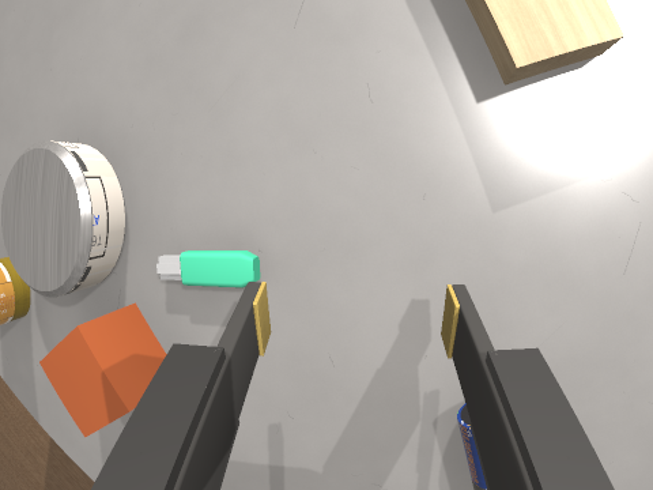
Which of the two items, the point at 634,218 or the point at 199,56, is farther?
the point at 199,56

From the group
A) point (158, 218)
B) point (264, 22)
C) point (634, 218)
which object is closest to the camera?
point (634, 218)

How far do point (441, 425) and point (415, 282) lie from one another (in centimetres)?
7.4

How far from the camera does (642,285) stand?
0.517 feet

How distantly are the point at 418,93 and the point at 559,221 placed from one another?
0.276 ft

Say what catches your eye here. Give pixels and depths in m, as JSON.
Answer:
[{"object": "cube", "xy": [104, 368], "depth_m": 0.177}, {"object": "can", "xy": [63, 217], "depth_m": 0.186}, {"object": "plug", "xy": [211, 268], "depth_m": 0.194}]

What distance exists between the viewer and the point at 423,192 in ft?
0.584

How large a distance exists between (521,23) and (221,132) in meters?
0.143

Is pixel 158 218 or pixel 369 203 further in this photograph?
pixel 158 218

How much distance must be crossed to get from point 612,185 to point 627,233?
0.023m

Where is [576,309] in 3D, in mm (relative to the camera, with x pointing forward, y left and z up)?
(167, -113, -30)

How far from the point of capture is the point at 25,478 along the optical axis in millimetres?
1530

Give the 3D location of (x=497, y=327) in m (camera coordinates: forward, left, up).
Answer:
(0.177, -0.076, -0.037)

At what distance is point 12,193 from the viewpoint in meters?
0.196

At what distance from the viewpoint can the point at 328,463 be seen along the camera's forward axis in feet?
0.676

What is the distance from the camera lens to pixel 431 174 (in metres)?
0.176

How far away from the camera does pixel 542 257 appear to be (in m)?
0.169

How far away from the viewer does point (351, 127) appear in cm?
18.2
